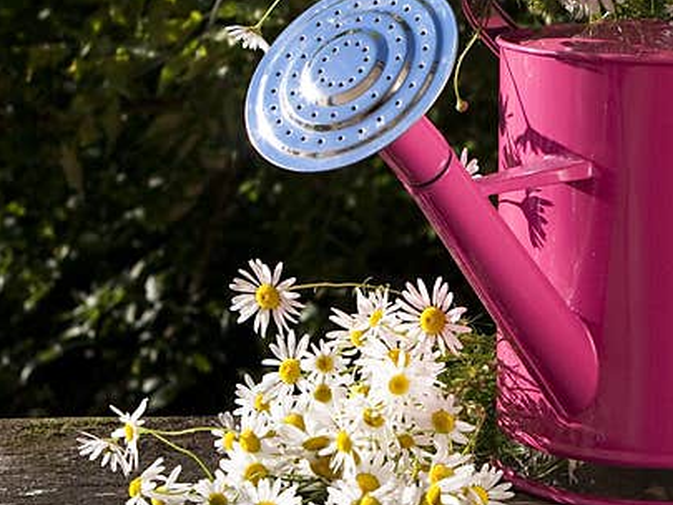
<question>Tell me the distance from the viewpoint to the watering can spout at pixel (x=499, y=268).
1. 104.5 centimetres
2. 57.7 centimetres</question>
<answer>1.</answer>
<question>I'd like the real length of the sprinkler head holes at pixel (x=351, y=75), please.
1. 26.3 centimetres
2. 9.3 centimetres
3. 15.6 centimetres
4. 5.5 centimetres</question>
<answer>2.</answer>
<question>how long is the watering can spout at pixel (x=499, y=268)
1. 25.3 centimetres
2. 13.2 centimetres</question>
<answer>2.</answer>
